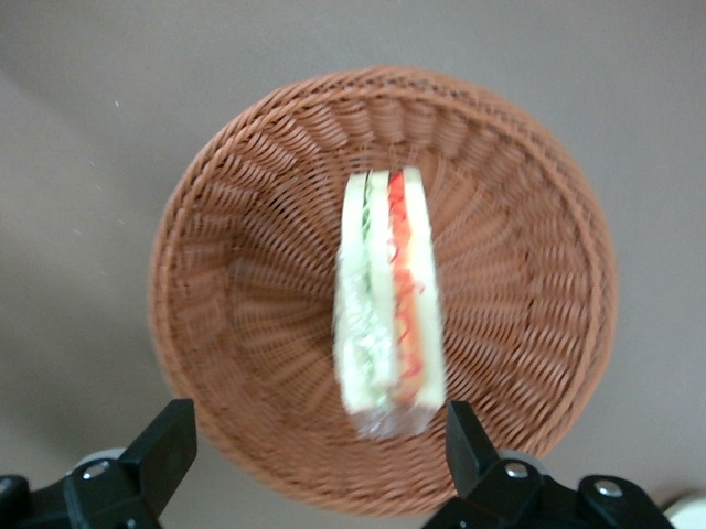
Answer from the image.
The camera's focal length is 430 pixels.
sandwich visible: Yes
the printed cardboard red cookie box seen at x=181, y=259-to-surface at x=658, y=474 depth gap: Printed cardboard red cookie box not visible
